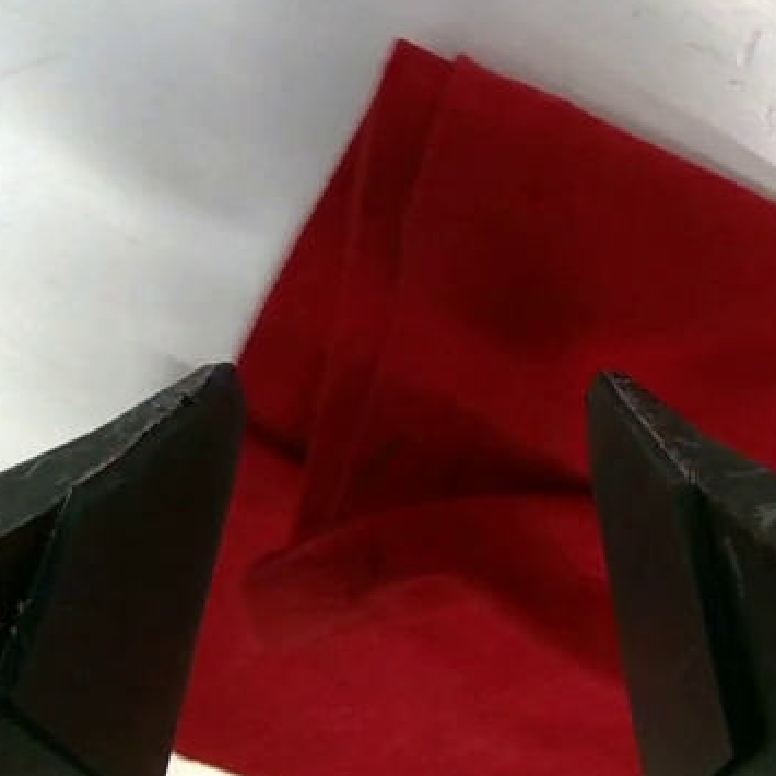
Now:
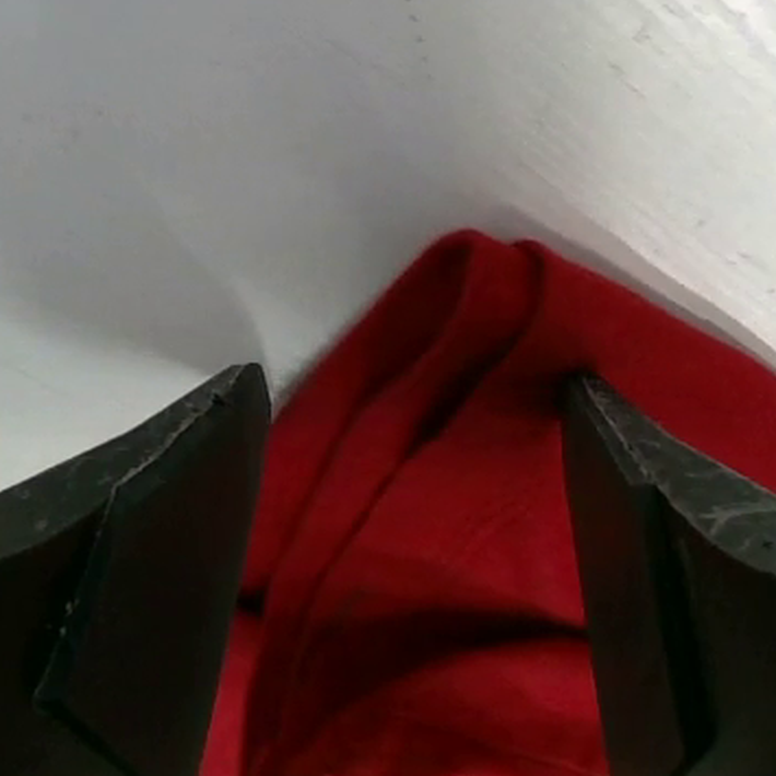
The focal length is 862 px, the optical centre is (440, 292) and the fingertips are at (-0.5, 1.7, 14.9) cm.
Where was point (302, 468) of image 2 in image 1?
[318, 303]
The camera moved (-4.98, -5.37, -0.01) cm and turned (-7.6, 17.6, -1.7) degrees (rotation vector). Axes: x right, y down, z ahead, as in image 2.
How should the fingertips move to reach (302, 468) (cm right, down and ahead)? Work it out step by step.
Match in image 1: (318, 303)
Lens distortion: small
Without the rotation = (318, 303) rotated by (7.6, -17.6, 1.7) degrees = (25, 174)
Disparity in y = 174 - 468 = -294 px
Pixels from centre = 174 - 292 = -118 px
Depth = (focal length * move down - pixels from centre * move ahead) / disparity = (862 * (-5.37) - (-118) * (-0.01)) / (-294) = (-4628.94 - 1.18) / (-294) = -4630.12 / (-294) = 15.7 cm
Right of the camera = (x - centre x) * depth / focal length = (302 - 440) * 15.7 / 862 = -2.5 cm
Down from the camera = (y - centre y) * depth / focal length = (468 - 292) * 15.7 / 862 = 3.2 cm
Offset = (right, down, depth) - fingertips = (-2.5, 3.2, 15.7) - (-0.5, 1.7, 14.9) = (-2.0, 1.5, 0.8) cm
Between the fingers? maybe
